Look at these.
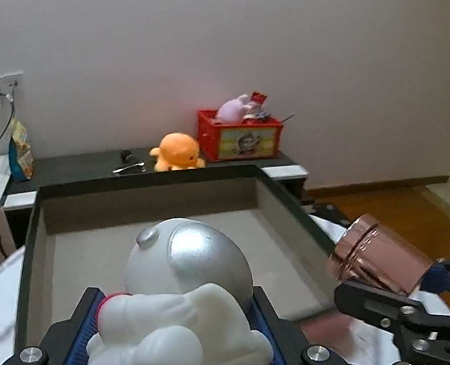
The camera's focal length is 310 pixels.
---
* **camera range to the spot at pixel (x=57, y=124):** 44.4 inches
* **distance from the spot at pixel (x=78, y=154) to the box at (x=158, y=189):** 39.8 inches
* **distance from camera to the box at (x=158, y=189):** 14.5 inches
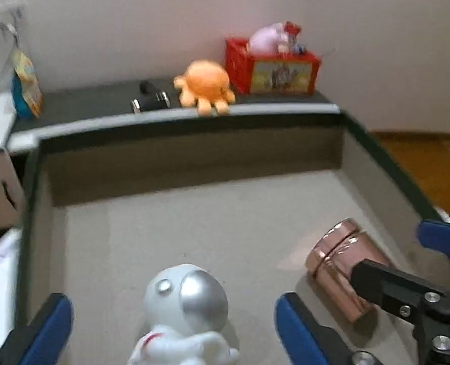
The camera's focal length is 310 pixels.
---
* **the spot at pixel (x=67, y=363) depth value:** 5.3 inches
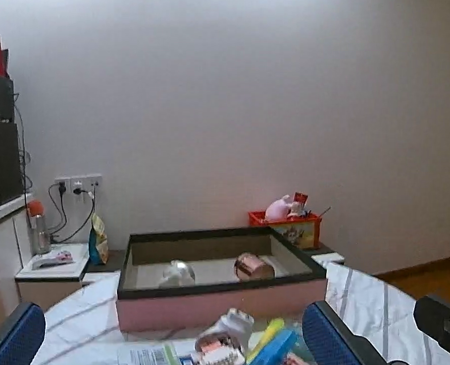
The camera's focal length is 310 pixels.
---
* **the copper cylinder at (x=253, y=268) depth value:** 17.5 inches
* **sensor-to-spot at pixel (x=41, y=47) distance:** 50.2 inches
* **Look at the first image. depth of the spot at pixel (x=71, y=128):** 45.7 inches
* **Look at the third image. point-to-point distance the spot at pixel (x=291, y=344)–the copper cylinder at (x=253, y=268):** 7.6 inches
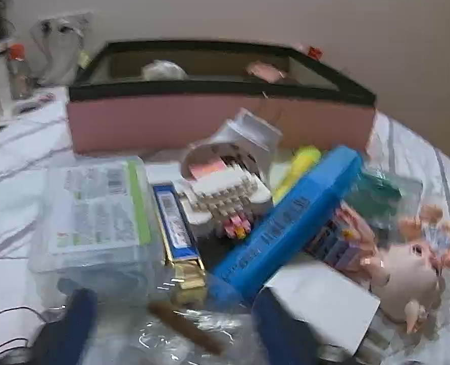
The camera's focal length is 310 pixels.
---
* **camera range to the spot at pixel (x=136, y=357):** 4.2 inches
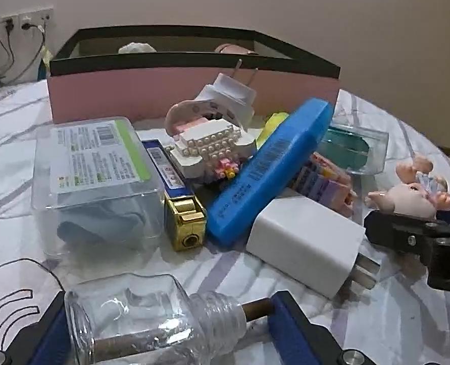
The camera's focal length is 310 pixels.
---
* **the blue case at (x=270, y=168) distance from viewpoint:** 6.1 inches
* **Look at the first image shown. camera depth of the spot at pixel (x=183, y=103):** 51.9 inches
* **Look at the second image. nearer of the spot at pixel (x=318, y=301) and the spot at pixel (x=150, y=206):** the spot at pixel (x=318, y=301)
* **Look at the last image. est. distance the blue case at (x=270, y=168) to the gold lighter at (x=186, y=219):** 2.0 inches
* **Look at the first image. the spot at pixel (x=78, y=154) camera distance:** 47.8 inches
